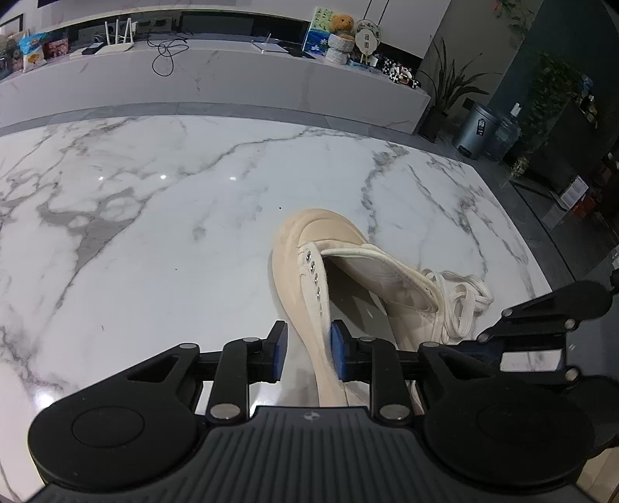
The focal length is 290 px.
how far between the long low cabinet located at (232, 81) and the spot at pixel (90, 127) 106.8 centimeters
I want the one farther from the camera, the long low cabinet located at (232, 81) or the bin located at (478, 130). The bin sits farther back.
Do you think the spot at pixel (163, 347) or the white marble table located at (155, 232) is closer to the camera? The spot at pixel (163, 347), by the look of it.
Seen from the camera, which is farther off, the spot at pixel (481, 374) or the spot at pixel (158, 192)? The spot at pixel (158, 192) is the farther one.
I'd like the distance from the camera to the spot at pixel (407, 370). Close to 9.3 centimeters.
Quick one: depth of the spot at pixel (378, 81)? Somewhere near 135.8 centimeters.
